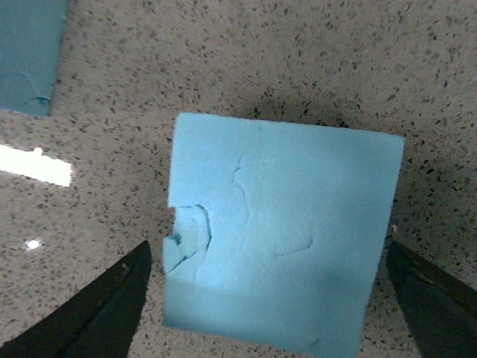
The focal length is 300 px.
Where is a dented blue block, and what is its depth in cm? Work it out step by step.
Position in the image: (282, 204)
Endpoints: (264, 343), (290, 124)
Span in the image = sqrt((290 - 264)^2 + (343 - 124)^2) = 221 px
Physical span: about 6.1 cm
Distance = focal length * physical span / span in the image = 300 * 6.1 / 221 = 8.3 cm
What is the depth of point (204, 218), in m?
0.083
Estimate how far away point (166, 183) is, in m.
0.143
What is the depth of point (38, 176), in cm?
15.4
